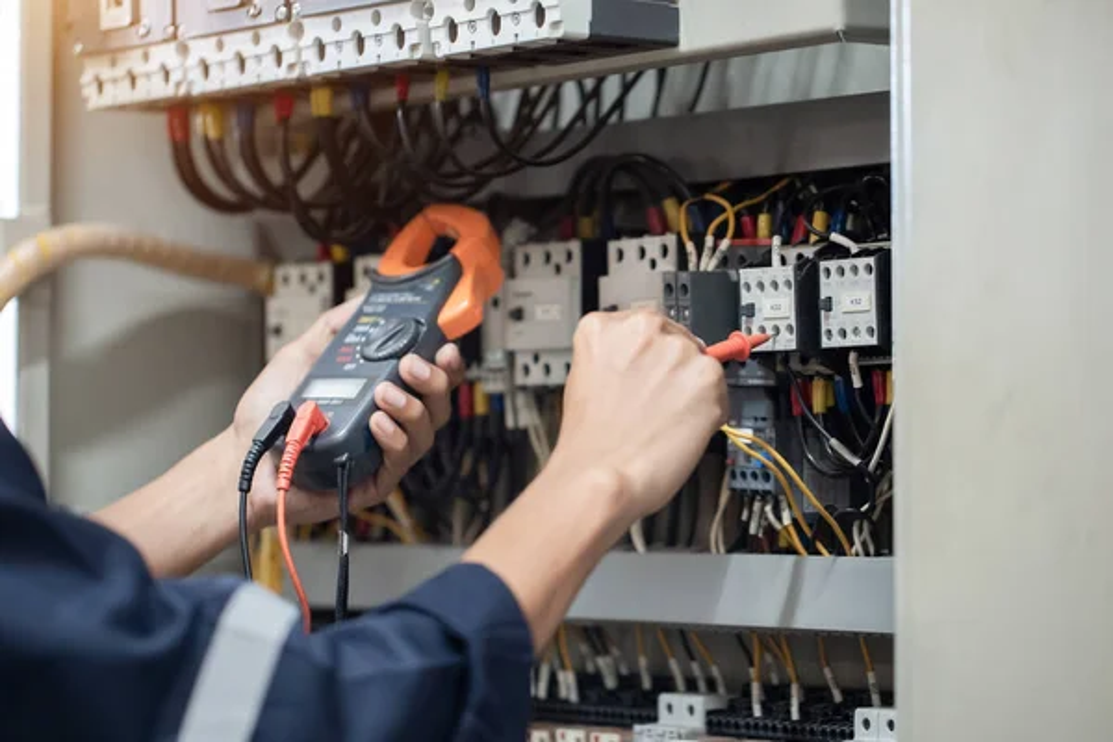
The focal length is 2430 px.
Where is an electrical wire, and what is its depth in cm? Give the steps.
Position in the image: (342, 537)
Edge pixels: (342, 620), (344, 455)
Size in pixels = sqrt((344 - 342)^2 + (620 - 455)^2) = 165 px
Real size: about 11.6 cm
Distance = focal length * real size / size in pixels = 2430 * 11.6 / 165 = 170.8 cm
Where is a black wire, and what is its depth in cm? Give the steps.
Position in the image: (564, 134)
Edge pixels: (498, 145), (644, 73)
Size in pixels = sqrt((644 - 498)^2 + (145 - 73)^2) = 163 px
Real size: about 12.4 cm
Distance = focal length * real size / size in pixels = 2430 * 12.4 / 163 = 184.9 cm
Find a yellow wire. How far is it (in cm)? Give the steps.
Position in the image: (796, 479)
Edge pixels: (728, 425), (852, 551)
Size in pixels = sqrt((852 - 728)^2 + (551 - 425)^2) = 177 px
Real size: about 12.7 cm
Distance = focal length * real size / size in pixels = 2430 * 12.7 / 177 = 174.4 cm
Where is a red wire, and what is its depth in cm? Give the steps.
Position in the image: (286, 468)
Edge pixels: (305, 403), (305, 631)
Size in pixels = 631 - 403 = 228 px
Real size: about 15.8 cm
Distance = focal length * real size / size in pixels = 2430 * 15.8 / 228 = 168.4 cm
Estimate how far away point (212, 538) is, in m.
1.75
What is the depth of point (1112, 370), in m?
1.54
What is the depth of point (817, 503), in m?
1.76
